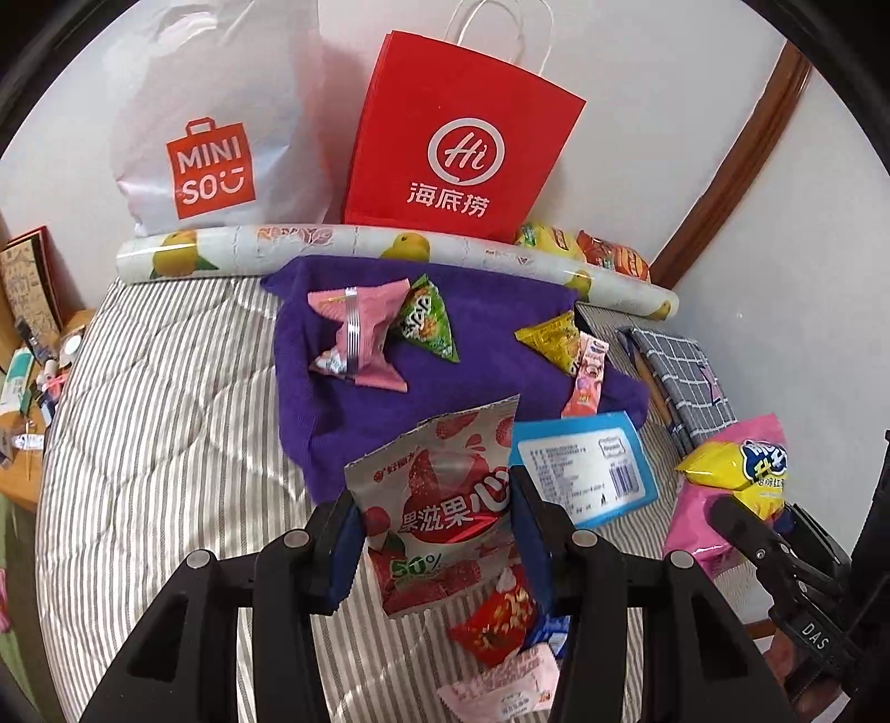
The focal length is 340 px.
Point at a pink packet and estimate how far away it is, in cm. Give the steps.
Location: (366, 310)
Edge pixels: (356, 384), (359, 287)
Apparent span = √((359 − 356)² + (384 − 287)²) = 97 px
True span ≈ 7.7 cm
Distance from the camera = focal length × true span ÷ apparent span = 340 × 7.7 ÷ 97 = 27.0 cm
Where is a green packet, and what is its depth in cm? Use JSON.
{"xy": [421, 320], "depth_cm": 29.8}
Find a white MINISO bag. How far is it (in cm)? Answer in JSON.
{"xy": [214, 147], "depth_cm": 20.5}
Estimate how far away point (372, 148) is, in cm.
28.5
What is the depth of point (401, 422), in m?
0.269
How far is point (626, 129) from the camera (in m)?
0.381
